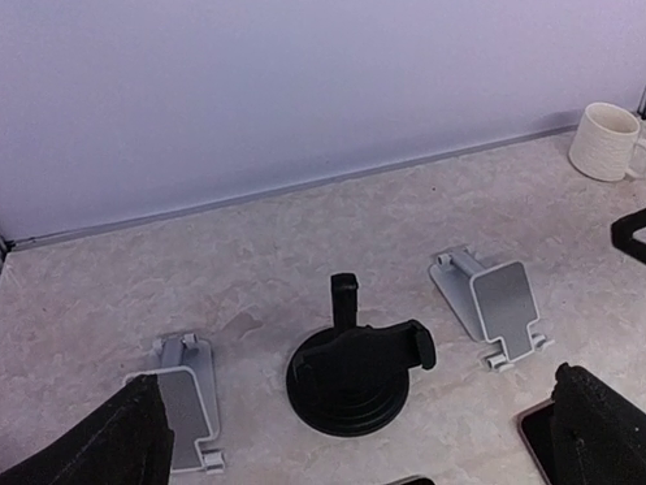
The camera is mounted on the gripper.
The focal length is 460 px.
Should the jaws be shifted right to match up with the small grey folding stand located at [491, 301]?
Yes
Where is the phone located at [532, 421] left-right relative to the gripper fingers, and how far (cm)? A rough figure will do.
Right 16 cm
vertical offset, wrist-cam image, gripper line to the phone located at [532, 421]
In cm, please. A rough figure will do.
Down 26 cm
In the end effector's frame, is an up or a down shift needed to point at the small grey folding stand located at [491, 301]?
Down
